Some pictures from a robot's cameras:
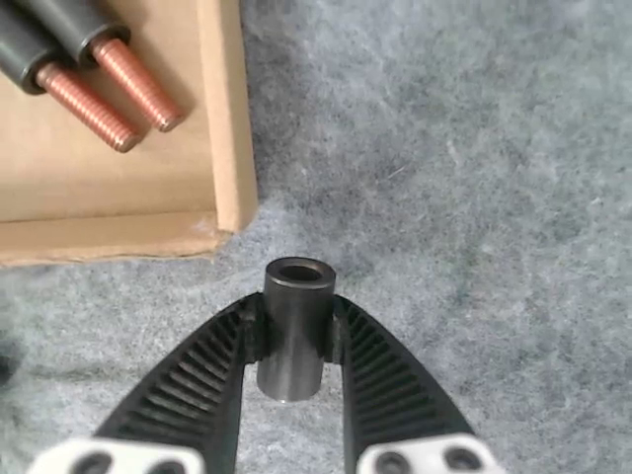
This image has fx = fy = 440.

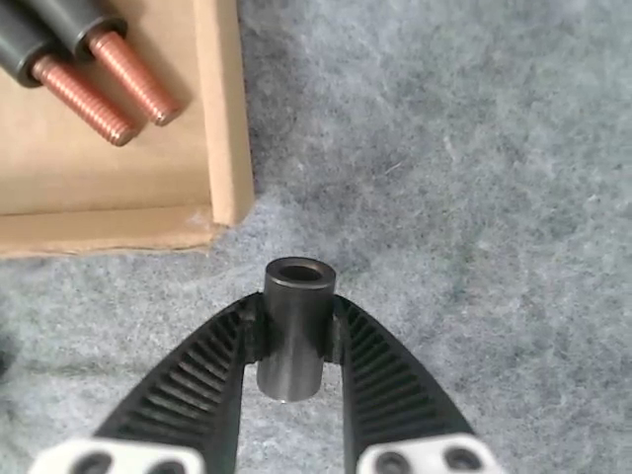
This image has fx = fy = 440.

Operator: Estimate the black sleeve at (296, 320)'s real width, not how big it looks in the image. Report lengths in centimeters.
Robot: 1.8 centimetres
